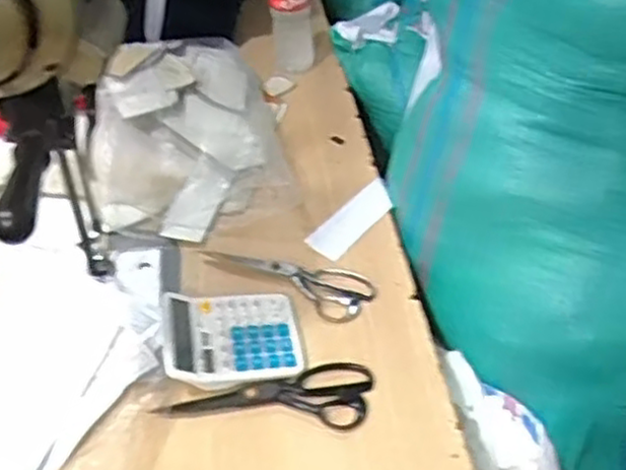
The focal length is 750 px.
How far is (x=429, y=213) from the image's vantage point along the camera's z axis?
0.899 meters

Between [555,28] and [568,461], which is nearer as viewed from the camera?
[555,28]

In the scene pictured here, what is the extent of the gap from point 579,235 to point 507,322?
12.8 cm

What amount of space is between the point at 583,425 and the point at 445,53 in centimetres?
46.4

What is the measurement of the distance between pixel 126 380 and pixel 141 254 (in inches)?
7.54

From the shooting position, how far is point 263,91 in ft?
3.892

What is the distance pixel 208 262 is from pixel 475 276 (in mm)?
323

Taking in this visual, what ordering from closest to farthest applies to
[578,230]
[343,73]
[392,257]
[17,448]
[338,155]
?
[17,448] < [578,230] < [392,257] < [338,155] < [343,73]

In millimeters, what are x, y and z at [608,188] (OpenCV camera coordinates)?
(322, -51, 808)

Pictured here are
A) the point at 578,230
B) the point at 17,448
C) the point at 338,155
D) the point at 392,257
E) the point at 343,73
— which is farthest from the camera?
the point at 343,73

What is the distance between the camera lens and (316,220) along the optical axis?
1009mm

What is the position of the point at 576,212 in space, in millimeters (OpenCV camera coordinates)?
(292, -25, 821)

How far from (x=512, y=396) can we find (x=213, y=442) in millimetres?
360

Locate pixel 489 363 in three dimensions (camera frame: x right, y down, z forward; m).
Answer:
(0.207, 0.151, 0.882)

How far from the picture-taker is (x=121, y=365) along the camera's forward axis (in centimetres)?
80.3

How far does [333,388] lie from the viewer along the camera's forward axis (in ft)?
2.583

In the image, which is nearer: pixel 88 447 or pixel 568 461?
pixel 88 447

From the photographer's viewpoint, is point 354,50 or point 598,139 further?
point 354,50

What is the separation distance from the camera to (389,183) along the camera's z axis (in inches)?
39.65

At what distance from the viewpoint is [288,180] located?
0.998 meters

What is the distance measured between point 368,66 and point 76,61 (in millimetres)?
743

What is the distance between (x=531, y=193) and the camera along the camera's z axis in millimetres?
832

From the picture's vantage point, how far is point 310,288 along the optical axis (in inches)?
34.90
